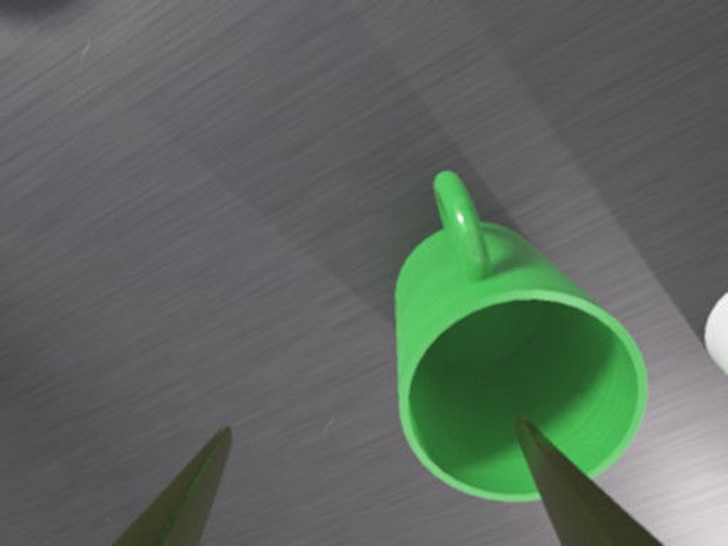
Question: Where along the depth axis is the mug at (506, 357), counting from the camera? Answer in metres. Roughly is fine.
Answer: approximately 0.27 metres

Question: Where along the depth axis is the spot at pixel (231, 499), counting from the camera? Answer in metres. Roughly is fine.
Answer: approximately 0.32 metres

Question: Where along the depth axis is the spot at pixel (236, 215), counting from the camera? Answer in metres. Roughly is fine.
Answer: approximately 0.26 metres

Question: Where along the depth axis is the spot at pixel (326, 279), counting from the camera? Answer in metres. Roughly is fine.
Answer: approximately 0.27 metres

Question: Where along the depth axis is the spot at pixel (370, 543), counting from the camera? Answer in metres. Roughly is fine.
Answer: approximately 0.33 metres

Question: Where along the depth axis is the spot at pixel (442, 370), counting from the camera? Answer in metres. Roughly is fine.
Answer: approximately 0.26 metres

